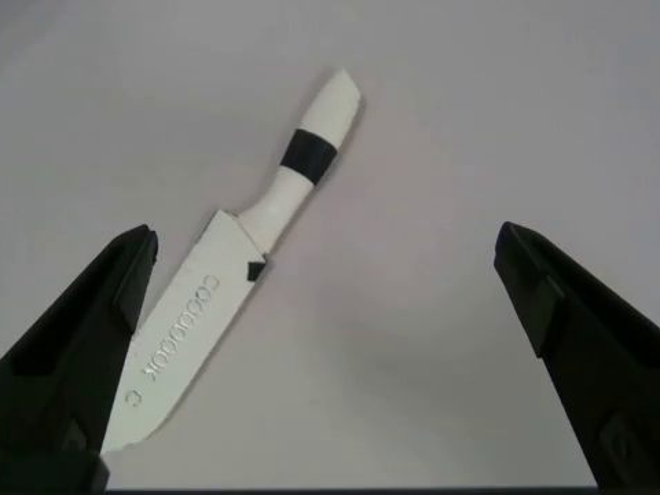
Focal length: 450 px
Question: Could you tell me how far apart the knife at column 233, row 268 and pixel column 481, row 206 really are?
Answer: Approx. 13.7 cm.

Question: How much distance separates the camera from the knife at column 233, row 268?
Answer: Approx. 23.6 cm.

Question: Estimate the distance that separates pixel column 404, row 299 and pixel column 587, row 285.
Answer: Approx. 14.9 cm.

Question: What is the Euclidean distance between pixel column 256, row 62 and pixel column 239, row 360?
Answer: Approx. 16.2 cm.

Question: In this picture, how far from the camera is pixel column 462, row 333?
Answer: Approx. 24.4 cm.

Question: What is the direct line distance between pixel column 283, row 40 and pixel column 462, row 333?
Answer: Approx. 18.5 cm.

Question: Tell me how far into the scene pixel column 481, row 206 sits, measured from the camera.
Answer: Approx. 24.6 cm.

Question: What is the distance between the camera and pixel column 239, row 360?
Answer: Approx. 23.7 cm.

